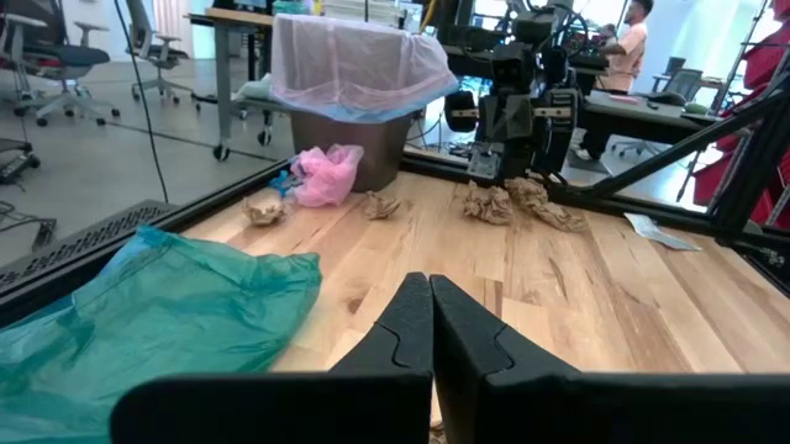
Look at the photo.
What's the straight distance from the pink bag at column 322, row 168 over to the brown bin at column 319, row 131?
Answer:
About 70 mm.
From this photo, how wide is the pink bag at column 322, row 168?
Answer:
About 88 mm.
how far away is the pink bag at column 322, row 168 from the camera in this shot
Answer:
About 571 mm.
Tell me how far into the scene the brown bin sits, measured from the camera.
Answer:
About 604 mm.
